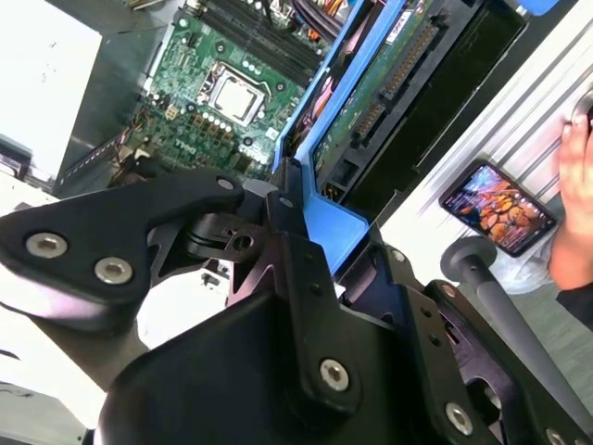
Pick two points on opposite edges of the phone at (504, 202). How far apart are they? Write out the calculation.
Real size ≈ 7.9 cm
Endpoints: (480, 234), (518, 185)
Size in pixels = sqrt((518 - 480)^2 + (234 - 185)^2) = 62 px
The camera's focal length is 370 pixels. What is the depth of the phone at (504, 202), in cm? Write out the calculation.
Depth = focal length * real size / size in pixels = 370 * 7.9 / 62 = 47.1 cm
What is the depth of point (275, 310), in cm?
8.1
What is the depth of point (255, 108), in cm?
41.5
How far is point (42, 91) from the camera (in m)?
0.275
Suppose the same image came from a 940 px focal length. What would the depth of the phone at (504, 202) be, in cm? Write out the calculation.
Depth = focal length * real size / size in pixels = 940 * 7.9 / 62 = 119.8 cm
